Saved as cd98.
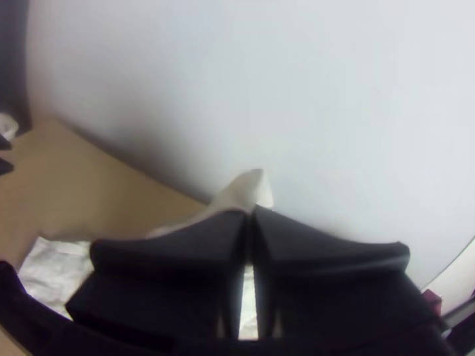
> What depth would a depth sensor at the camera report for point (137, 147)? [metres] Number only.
0.664
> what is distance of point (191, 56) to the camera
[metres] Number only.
0.455
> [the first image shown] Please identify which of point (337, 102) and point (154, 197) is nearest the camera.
point (337, 102)
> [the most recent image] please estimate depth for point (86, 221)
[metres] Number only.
0.382
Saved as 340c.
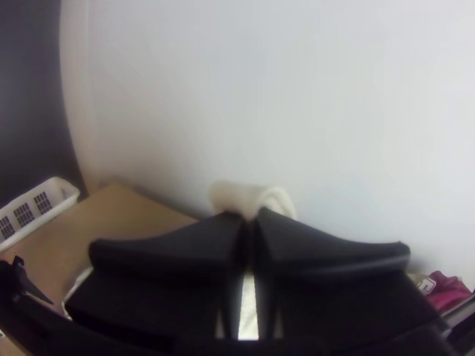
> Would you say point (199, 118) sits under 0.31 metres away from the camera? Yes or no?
no
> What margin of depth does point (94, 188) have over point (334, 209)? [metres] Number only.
0.821
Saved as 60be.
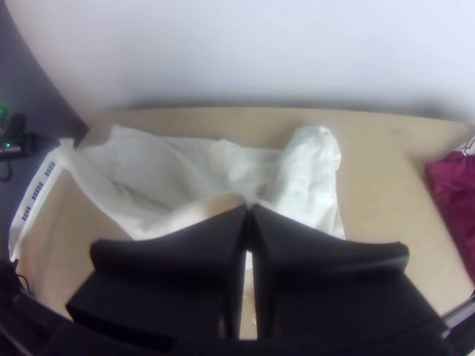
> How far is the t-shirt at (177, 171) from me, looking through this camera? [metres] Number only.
0.374
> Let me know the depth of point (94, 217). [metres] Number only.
0.419
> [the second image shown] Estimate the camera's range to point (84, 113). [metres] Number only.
1.013
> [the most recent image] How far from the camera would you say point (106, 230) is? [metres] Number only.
0.387
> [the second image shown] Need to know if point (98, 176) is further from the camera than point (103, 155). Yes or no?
yes
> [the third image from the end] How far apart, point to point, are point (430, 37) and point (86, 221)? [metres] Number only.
0.774
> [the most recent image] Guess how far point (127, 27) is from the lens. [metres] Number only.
0.482
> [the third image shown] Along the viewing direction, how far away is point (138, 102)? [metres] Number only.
0.783
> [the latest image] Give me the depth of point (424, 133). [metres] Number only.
0.265
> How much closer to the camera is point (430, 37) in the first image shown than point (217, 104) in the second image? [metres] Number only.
0.328
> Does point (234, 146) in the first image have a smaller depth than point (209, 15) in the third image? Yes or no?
no
